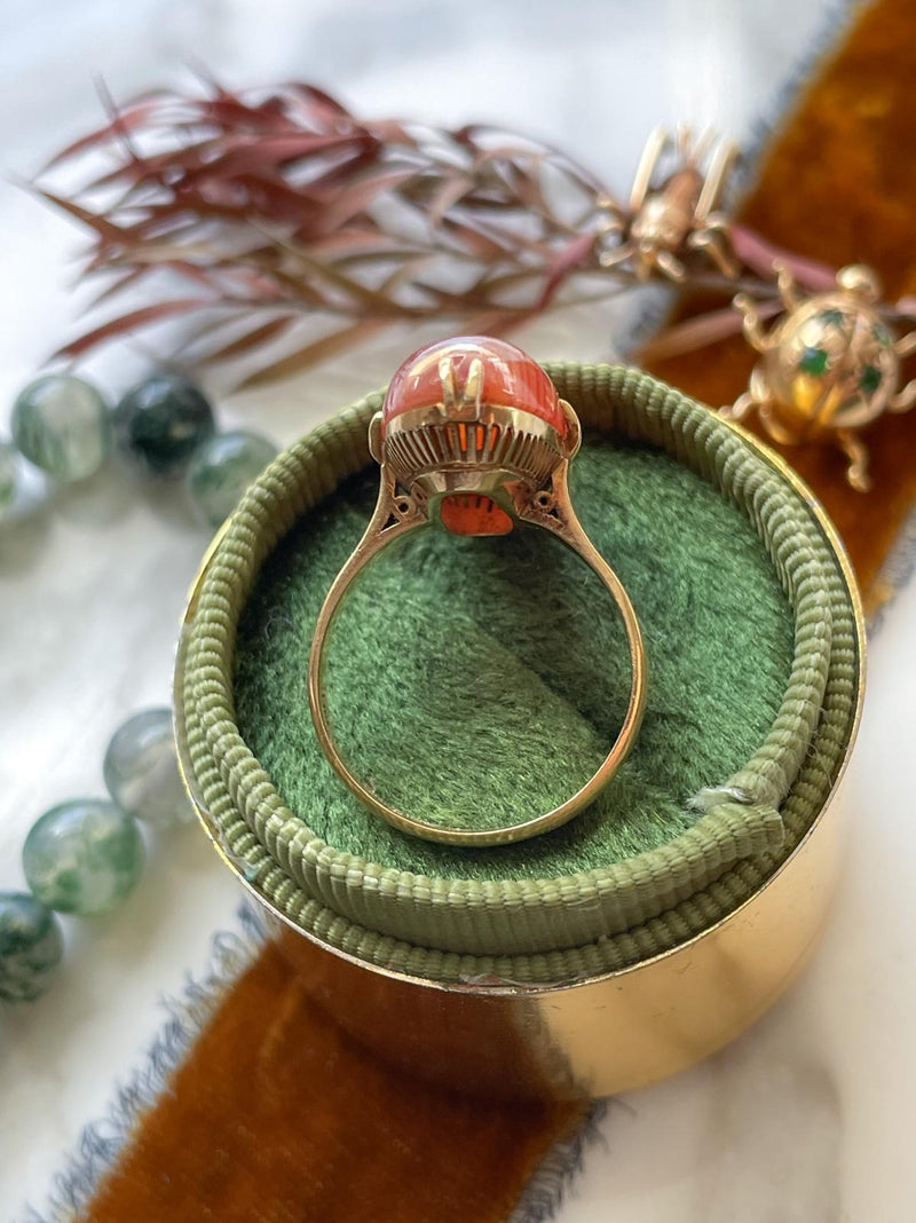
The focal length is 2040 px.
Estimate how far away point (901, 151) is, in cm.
17.5
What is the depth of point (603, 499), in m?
0.139
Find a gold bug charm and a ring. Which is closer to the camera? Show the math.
Gold bug charm: pixel (672, 210), depth ≈ 16.7 cm
Ring: pixel (473, 483), depth ≈ 12.7 cm
Compare the depths: 12.7 < 16.7
Closer: ring
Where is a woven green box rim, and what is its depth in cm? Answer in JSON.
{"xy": [554, 898], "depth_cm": 12.2}
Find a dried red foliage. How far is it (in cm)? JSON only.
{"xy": [320, 223], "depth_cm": 16.9}
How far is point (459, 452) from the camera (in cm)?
12.4
